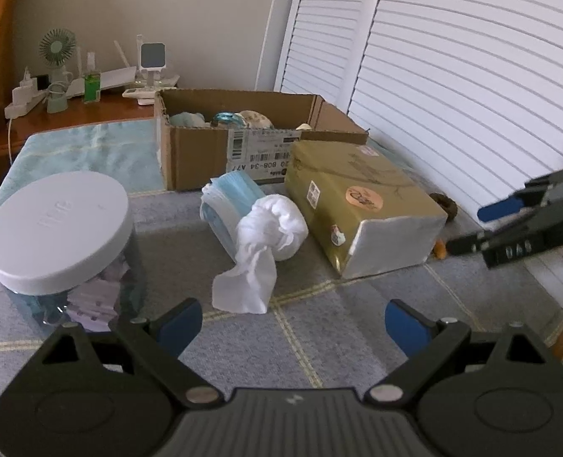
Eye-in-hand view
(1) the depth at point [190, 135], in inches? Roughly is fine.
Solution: 10 inches
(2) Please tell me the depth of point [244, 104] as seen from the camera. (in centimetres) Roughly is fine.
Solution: 39 centimetres
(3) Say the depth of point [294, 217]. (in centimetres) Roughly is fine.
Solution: 21 centimetres
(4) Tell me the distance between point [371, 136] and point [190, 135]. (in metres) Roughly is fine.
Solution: 0.40 metres
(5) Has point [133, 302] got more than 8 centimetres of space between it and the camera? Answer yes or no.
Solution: Yes
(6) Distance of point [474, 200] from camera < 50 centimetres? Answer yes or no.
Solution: Yes
